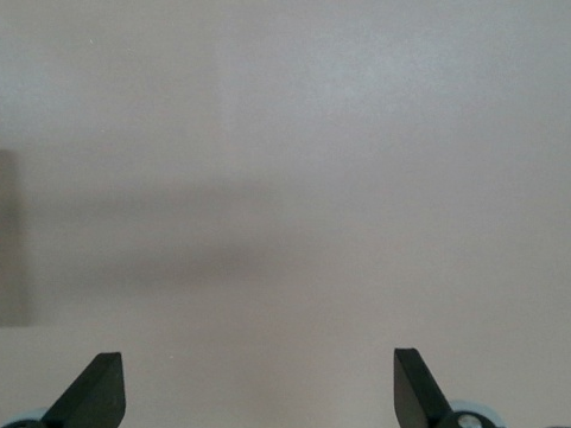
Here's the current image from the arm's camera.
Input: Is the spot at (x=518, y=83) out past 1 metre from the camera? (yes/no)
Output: no
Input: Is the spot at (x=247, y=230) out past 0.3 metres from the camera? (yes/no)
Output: yes
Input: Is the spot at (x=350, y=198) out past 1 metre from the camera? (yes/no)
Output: no
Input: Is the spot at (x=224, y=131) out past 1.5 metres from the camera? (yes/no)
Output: no
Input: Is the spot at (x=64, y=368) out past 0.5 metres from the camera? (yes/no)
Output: yes
